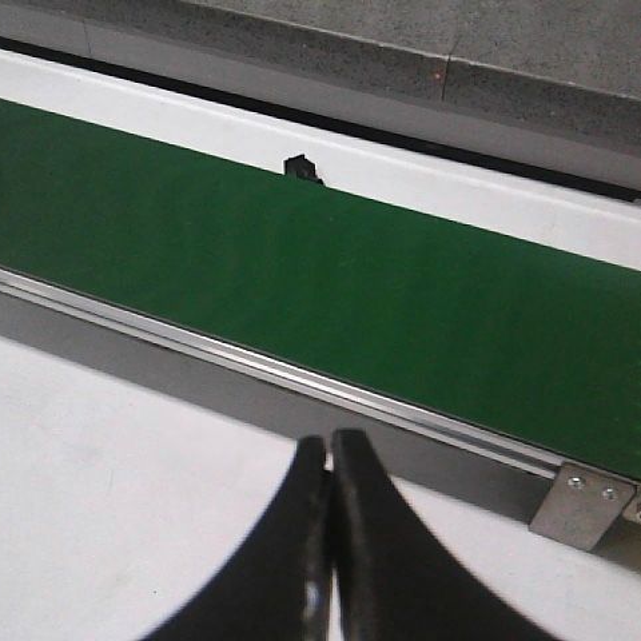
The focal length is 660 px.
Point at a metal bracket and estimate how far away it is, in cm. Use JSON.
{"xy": [586, 500], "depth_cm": 31.9}
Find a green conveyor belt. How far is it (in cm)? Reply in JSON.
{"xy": [618, 367], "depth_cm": 34.8}
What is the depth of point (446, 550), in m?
0.076
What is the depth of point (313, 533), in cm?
8.1
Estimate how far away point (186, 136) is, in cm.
60.0
